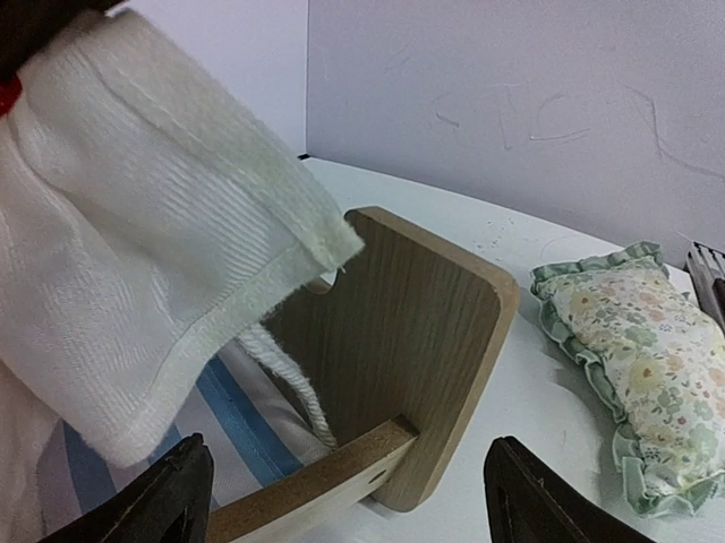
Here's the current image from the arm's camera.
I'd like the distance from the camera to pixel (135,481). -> ~6.7 cm
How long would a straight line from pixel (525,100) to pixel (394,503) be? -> ~56.2 cm
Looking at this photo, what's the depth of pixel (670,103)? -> ~38.2 cm
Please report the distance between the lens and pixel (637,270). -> ~28.6 cm
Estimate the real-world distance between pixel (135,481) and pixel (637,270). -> ~38.1 cm
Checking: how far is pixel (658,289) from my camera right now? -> ~25.8 cm
